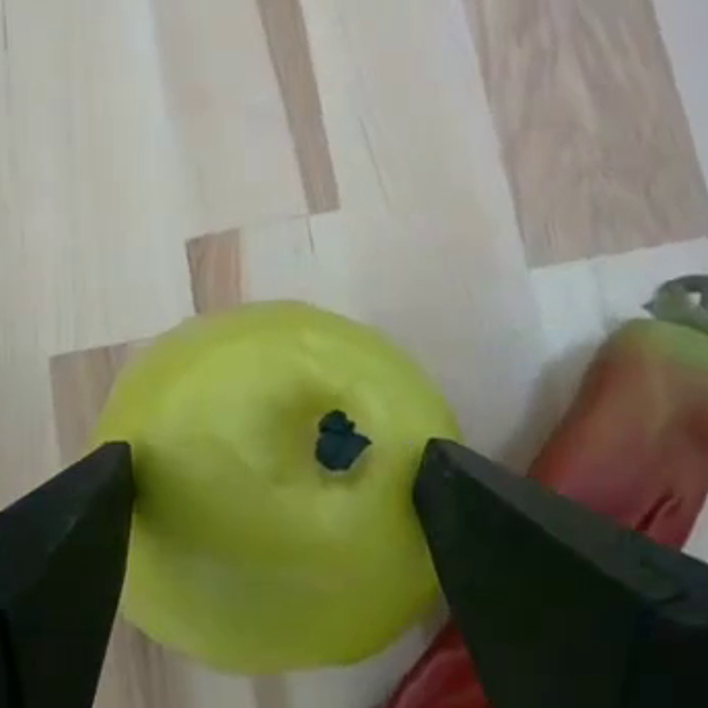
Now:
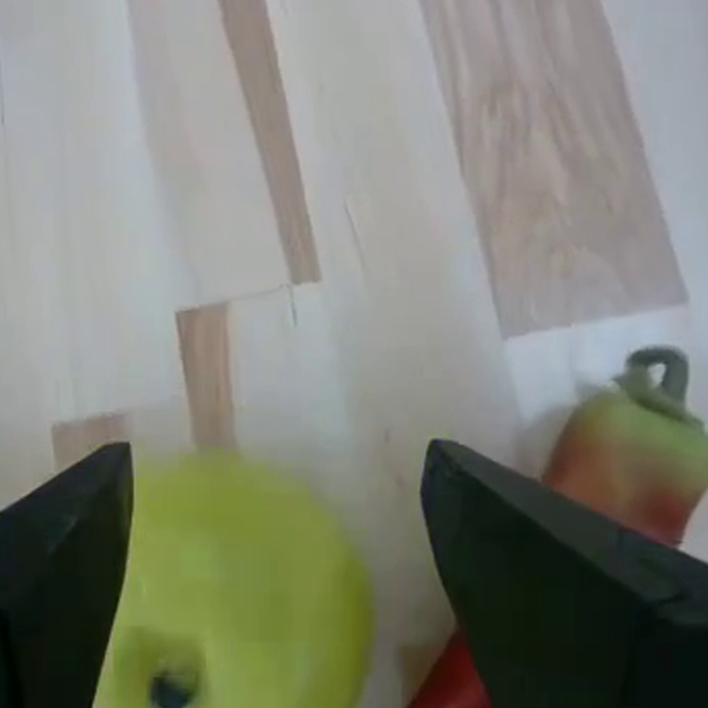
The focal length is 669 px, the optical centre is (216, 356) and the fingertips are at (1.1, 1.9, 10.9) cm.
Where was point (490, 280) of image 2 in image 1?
[516, 210]
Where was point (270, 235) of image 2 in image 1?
[286, 161]
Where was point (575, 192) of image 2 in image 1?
[603, 119]
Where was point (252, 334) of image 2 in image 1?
[265, 262]
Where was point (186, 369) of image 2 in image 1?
[195, 297]
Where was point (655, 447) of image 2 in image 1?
[701, 363]
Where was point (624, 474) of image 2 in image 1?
[666, 389]
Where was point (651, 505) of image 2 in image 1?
[692, 423]
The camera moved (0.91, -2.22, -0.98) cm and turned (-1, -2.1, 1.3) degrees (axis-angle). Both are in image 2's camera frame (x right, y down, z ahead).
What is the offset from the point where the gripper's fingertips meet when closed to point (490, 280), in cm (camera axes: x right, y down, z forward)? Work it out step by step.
In image 1: (516, 210)
Lens distortion: small
With the camera's turn undone = (516, 210) rotated by (1, 2.1, -1.3) degrees = (544, 188)
Disparity in y = 188 - 280 = -92 px
Pixels from centre = 188 - 356 = -168 px
Depth = (focal length × move down - pixels from centre × move ahead) / disparity = (669 × (-2.22) - (-168) × (-0.98)) / (-92) = (-1485.18 - 164.64) / (-92) = -1649.82 / (-92) = 17.9 cm
Right of the camera = (x - centre x) × depth / focal length = (490 - 216) × 17.9 / 669 = 7.3 cm
Down from the camera = (y - centre y) × depth / focal length = (280 - 356) × 17.9 / 669 = -2.0 cm
Offset = (right, down, depth) - fingertips = (7.3, -2.0, 17.9) - (1.1, 1.9, 10.9) = (6.2, -3.9, 7.0) cm
Would closing now pinch that exact spot? no
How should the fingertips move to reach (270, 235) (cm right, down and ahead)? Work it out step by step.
In image 1: (286, 161)
Lens distortion: small
With the camera's turn undone = (286, 161) rotated by (1, 2.1, -1.3) degrees = (307, 146)
Disparity in y = 146 - 235 = -89 px
Pixels from centre = 146 - 356 = -210 px
Depth = (focal length × move down - pixels from centre × move ahead) / disparity = (669 × (-2.22) - (-210) × (-0.98)) / (-89) = (-1485.18 - 205.8) / (-89) = -1690.98 / (-89) = 19.0 cm
Right of the camera = (x - centre x) × depth / focal length = (270 - 216) × 19.0 / 669 = 1.5 cm
Down from the camera = (y - centre y) × depth / focal length = (235 - 356) × 19.0 / 669 = -3.4 cm
Offset = (right, down, depth) - fingertips = (1.5, -3.4, 19.0) - (1.1, 1.9, 10.9) = (0.4, -5.3, 8.1) cm
Would closing now pinch that exact spot? no
